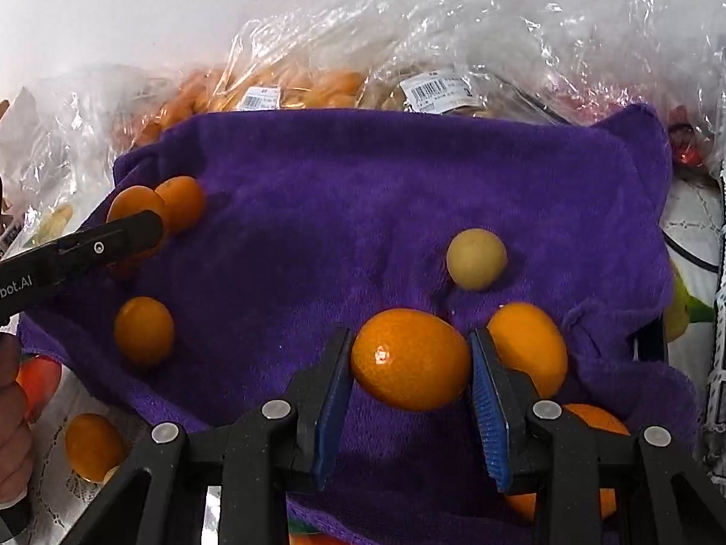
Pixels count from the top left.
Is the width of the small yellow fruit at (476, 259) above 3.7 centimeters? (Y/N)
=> N
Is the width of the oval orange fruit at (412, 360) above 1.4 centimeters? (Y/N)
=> Y
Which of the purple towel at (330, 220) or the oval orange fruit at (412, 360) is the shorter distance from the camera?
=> I'd say the oval orange fruit.
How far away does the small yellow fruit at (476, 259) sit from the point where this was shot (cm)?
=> 16 centimeters, roughly.
